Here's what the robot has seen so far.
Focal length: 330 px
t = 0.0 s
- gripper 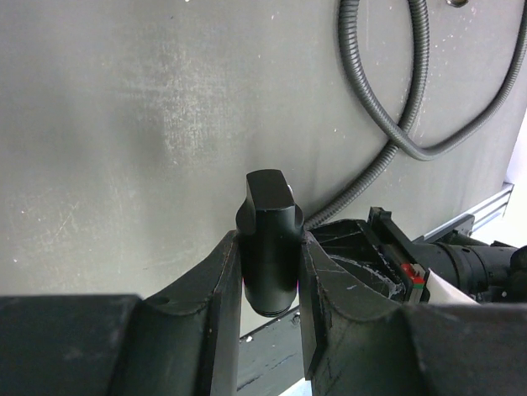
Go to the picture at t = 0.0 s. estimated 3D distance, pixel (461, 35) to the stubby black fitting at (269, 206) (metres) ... 0.419
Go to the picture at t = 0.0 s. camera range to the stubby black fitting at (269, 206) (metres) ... 0.107
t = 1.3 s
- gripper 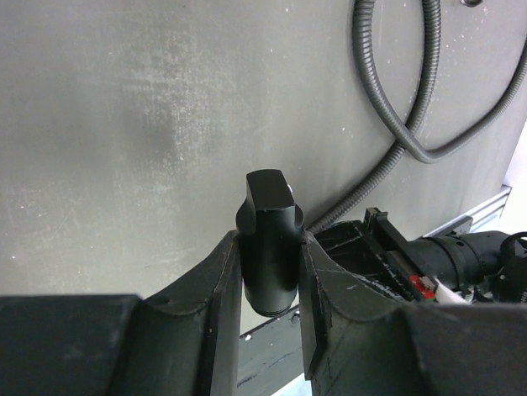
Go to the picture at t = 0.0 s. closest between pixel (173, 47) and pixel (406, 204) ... pixel (173, 47)
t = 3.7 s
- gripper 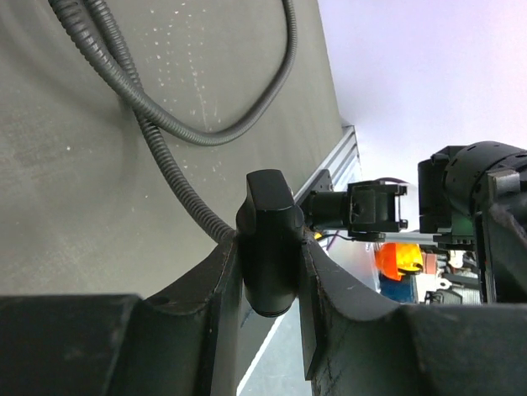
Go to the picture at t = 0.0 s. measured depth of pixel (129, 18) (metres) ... 0.177
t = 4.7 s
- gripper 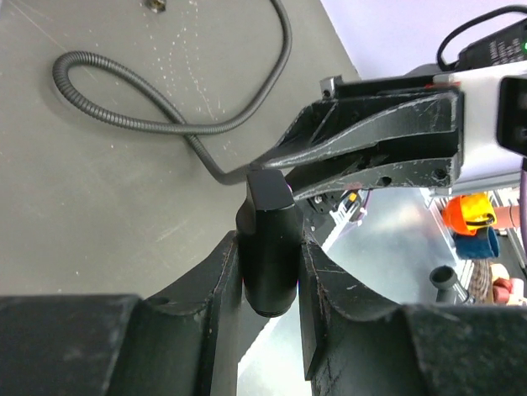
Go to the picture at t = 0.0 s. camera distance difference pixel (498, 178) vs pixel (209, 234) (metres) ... 0.400
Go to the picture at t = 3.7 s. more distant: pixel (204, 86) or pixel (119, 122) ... pixel (204, 86)
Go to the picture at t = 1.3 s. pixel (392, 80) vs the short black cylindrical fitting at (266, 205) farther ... pixel (392, 80)
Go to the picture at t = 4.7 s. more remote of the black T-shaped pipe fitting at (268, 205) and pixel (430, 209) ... pixel (430, 209)
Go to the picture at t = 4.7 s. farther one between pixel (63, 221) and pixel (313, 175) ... pixel (63, 221)
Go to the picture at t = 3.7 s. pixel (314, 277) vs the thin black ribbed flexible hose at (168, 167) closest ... pixel (314, 277)
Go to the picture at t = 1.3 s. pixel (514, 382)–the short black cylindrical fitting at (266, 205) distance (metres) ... 0.083
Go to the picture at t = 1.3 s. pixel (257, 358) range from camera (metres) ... 0.344
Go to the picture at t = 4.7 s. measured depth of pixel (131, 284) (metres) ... 0.366
